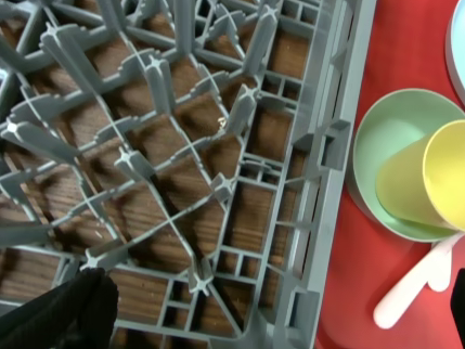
<question>Splitting the image down the middle, would the right piece hold less or more of the green bowl located at (408,114) than the left piece?
A. more
B. less</question>
<answer>A</answer>
<question>I want a half-size crop that includes the cup. Which half do I discard, right or left?
A. right
B. left</question>
<answer>B</answer>
<question>Suppose you stand behind the camera facing the same way. Which shoulder, left or right, is the cup closer to?
A. right
B. left</question>
<answer>A</answer>
